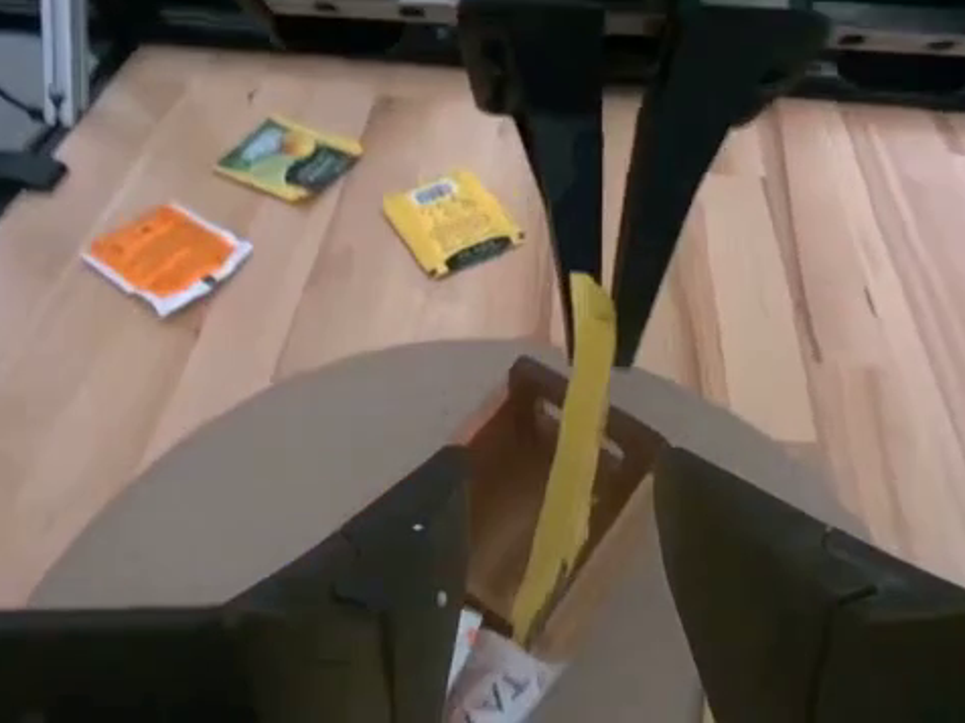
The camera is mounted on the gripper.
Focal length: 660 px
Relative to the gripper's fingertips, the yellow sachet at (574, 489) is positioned 0.003 metres to the right, 0.017 metres down and 0.022 metres forward.
